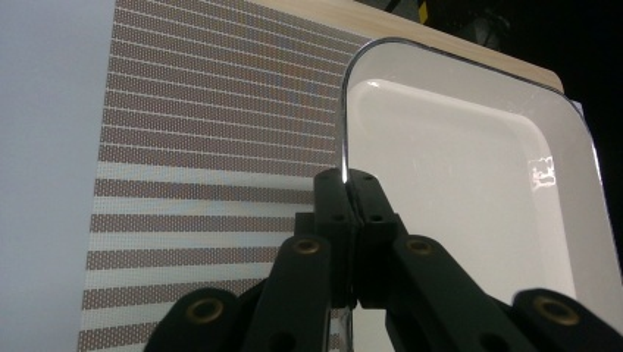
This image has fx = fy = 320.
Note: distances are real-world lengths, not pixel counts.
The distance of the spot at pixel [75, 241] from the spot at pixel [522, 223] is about 28 cm.
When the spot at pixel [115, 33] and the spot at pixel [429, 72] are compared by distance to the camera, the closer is the spot at pixel [429, 72].
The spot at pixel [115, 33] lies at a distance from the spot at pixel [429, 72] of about 21 cm.
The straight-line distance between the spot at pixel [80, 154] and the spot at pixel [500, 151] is 27 cm.
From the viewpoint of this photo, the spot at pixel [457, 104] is 20 cm away.
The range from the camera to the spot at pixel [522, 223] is 20 cm.
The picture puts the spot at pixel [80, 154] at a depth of 20 cm.
